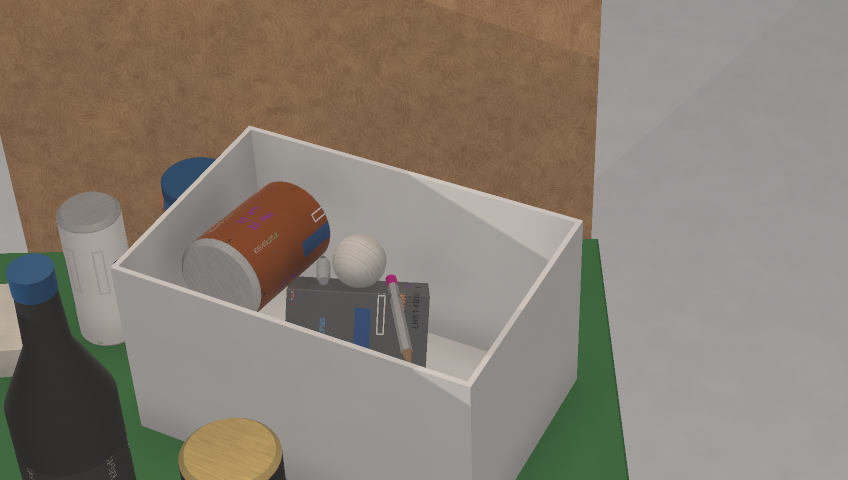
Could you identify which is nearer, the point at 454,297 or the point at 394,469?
the point at 394,469

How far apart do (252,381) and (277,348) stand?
0.170 feet

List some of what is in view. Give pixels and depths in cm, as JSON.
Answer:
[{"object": "pencil", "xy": [399, 318], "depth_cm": 127.1}]

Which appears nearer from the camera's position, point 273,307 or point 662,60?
point 273,307

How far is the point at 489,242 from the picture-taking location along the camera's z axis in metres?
1.332

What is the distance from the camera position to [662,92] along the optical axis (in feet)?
10.398

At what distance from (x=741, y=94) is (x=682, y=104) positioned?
118 millimetres

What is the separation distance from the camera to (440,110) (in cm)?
161.9

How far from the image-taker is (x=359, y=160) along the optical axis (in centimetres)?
134.5

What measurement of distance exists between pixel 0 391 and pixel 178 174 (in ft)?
0.770

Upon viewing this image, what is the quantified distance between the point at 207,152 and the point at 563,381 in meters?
0.488

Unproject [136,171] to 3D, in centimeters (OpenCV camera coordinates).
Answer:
(-28.8, -6.9, 166.6)

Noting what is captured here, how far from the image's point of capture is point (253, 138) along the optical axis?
1.387 m

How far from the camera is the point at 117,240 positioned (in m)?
1.370

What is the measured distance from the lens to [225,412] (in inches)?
50.95

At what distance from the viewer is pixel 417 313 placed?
129.7 cm

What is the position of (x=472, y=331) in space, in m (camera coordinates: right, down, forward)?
(0.041, 0.077, 1.404)

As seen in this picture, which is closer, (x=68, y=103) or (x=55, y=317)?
(x=55, y=317)
